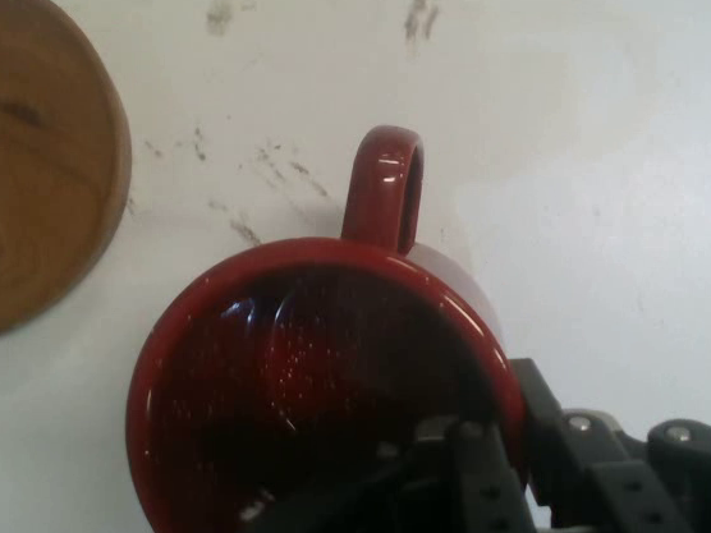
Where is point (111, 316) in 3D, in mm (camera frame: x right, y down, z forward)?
(-98, 20, 313)

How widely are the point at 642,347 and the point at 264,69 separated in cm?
18.5

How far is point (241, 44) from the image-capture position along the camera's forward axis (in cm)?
31.5

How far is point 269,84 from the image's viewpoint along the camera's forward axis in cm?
31.3

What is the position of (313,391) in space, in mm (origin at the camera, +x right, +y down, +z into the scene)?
(-12, 37, 226)

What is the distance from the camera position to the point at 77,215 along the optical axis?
301 mm

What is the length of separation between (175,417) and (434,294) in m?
0.073

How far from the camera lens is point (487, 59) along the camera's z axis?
1.010ft

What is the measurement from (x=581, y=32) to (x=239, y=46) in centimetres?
13.5

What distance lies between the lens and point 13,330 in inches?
12.42

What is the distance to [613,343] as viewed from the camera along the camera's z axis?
299 mm

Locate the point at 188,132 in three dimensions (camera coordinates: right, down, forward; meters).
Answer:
(-0.067, -0.054, 0.315)

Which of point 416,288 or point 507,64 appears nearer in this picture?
point 416,288

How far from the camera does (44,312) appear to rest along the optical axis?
315 mm

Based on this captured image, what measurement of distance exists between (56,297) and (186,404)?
0.133 metres

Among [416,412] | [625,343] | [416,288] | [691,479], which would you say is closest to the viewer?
[691,479]

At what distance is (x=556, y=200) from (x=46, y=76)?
204 mm

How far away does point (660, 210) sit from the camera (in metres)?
0.301

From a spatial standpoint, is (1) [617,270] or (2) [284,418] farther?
(1) [617,270]

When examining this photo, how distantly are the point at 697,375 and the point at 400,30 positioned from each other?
177 millimetres

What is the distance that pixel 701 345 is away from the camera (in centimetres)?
29.7

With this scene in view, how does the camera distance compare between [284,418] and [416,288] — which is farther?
[284,418]

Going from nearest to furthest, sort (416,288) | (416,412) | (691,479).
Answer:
(691,479) → (416,288) → (416,412)
